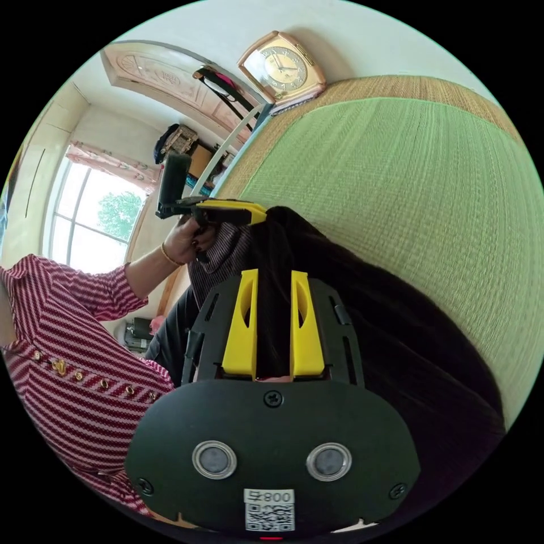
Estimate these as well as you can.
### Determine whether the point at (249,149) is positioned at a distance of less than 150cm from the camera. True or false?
true

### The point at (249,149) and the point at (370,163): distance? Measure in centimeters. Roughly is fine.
approx. 78cm

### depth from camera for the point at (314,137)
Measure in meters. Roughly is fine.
approx. 0.39m

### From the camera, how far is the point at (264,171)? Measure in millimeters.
approx. 522mm

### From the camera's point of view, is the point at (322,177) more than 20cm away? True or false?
true

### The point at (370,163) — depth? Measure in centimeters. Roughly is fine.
approx. 25cm

